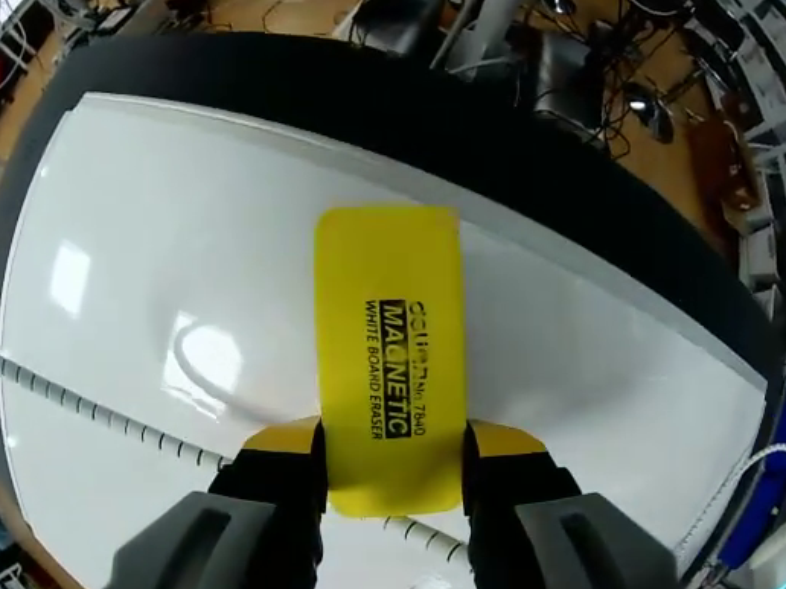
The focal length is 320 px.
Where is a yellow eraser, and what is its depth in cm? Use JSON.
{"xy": [389, 261], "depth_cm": 9.5}
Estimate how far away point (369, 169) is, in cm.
16.1
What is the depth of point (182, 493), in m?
0.136
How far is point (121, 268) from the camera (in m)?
0.146
